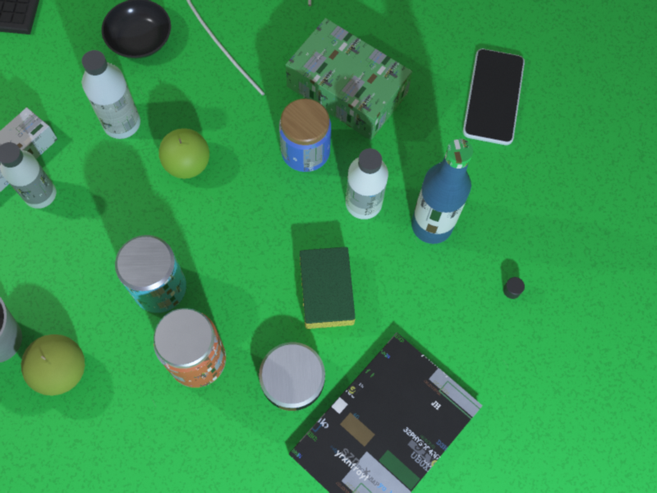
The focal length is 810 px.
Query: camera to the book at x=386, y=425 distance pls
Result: 104.3 cm
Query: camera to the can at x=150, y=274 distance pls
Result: 100.6 cm
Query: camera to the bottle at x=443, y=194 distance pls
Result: 100.1 cm
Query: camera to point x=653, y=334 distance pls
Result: 110.6 cm
